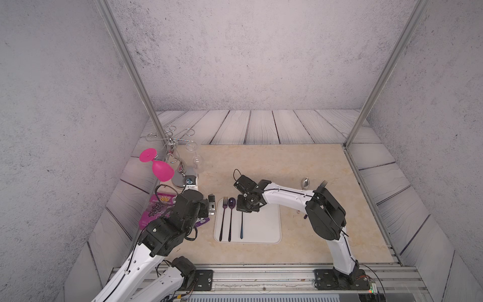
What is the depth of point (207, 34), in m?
0.80
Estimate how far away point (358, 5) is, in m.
0.73
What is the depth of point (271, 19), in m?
0.76
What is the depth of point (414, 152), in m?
0.77
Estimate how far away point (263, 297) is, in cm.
71.4
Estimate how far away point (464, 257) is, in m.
0.60
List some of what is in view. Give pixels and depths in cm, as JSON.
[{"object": "aluminium front rail", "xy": [387, 281], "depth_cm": 75.6}, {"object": "clear wine glass", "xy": [199, 164], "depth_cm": 95.7}, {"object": "chrome glass holder stand", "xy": [173, 145], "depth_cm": 83.7}, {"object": "pink plastic wine glass", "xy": [163, 171], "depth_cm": 87.8}]
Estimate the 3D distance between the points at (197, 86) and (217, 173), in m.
0.48
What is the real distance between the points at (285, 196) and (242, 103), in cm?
63.5
